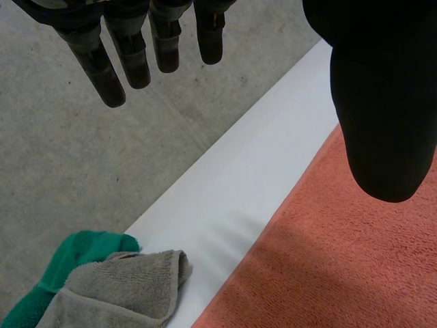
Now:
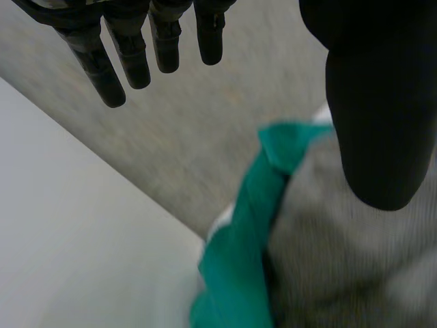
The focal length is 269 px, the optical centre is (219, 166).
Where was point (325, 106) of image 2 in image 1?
[152, 205]
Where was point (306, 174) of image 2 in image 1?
[52, 303]
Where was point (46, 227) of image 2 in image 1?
out of view
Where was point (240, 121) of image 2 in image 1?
[71, 218]
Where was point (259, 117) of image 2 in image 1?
[90, 214]
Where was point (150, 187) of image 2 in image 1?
out of view
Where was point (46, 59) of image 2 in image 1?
out of view
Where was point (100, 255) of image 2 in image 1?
out of view
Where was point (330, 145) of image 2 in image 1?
[72, 279]
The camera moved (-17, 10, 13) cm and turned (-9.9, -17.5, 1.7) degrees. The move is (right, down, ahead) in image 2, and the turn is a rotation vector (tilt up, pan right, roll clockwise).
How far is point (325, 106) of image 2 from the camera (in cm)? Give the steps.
Same point in image 1: (152, 205)
Lens distortion: small
Corrected for the turn = (152, 205) rotated by (9.9, 17.5, -1.7) degrees = (236, 158)
Parallax in x = 236 − 325 = -89 px
Pixels from centre = 236 − 219 = 17 px
Depth = (focal length × move right − pixels from centre × move ahead) ÷ parallax = (269 × (-17) − 17 × 13) ÷ (-89) = (-4573 − 221) ÷ (-89) = -4794 ÷ (-89) = 53.9 cm
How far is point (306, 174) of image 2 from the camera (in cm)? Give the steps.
Same point in image 1: (52, 303)
Lens distortion: small
Corrected for the turn = (52, 303) rotated by (9.9, 17.5, -1.7) degrees = (160, 239)
Parallax in x = 160 − 306 = -146 px
Pixels from centre = 160 − 219 = -59 px
Depth = (focal length × move right − pixels from centre × move ahead) ÷ parallax = (269 × (-17) − (-59) × 13) ÷ (-146) = (-4573 − (-767)) ÷ (-146) = -3806 ÷ (-146) = 26.1 cm
